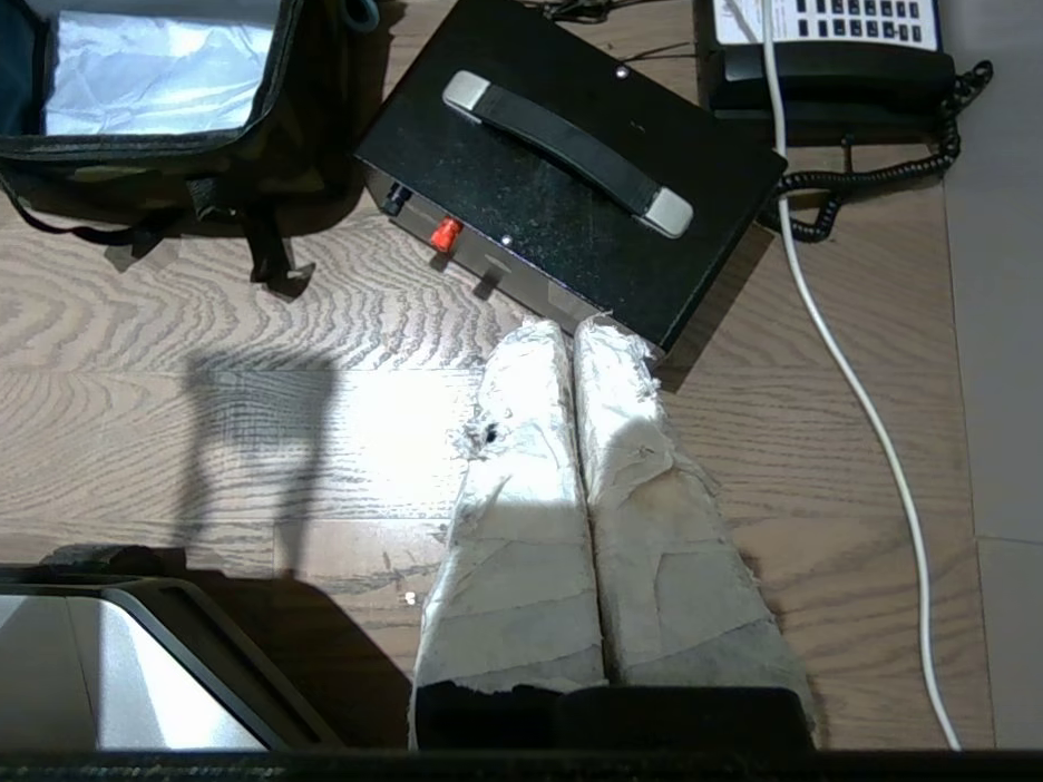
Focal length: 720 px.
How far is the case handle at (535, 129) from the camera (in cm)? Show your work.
Real size ≈ 19.9 cm
Edges: (451, 79), (689, 222)
Apparent size = √((689 - 451)² + (222 - 79)²) = 278 px
Depth = focal length × real size / apparent size = 720 × 19.9 / 278 = 51.5 cm
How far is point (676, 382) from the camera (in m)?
0.629
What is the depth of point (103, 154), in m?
0.506
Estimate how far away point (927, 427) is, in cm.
62.1
